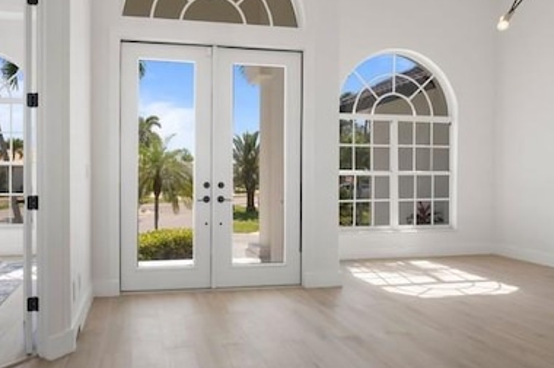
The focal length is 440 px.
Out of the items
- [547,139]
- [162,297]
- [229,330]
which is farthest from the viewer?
[547,139]

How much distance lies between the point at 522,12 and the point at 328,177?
13.9ft

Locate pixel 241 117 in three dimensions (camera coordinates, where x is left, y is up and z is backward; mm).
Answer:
(401, 709, -4702)

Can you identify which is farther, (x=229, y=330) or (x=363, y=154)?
(x=363, y=154)

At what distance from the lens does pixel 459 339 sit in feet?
11.6

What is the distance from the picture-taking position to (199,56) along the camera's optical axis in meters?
4.54

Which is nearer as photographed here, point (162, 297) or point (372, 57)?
point (162, 297)

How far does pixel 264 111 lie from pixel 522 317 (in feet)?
9.87

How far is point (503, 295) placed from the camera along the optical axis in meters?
4.88

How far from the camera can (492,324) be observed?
154 inches

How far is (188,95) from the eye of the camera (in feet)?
14.9

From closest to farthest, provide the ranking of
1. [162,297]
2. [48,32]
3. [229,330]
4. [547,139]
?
[48,32], [229,330], [162,297], [547,139]

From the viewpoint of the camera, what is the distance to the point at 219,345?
3.13 metres

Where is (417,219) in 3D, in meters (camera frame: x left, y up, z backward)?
(-2.06, -0.54, -7.07)

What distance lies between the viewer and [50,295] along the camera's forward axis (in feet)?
8.94

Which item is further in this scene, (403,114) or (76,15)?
(403,114)

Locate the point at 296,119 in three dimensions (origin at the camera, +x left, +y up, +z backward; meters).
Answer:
(-0.18, 0.70, -4.84)

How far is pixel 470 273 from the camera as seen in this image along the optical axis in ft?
19.3

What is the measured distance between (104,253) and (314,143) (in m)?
2.46

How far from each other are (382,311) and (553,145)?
12.9 ft

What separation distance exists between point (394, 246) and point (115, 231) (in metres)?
4.17

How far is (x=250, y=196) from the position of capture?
476 centimetres

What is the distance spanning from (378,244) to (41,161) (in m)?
5.06
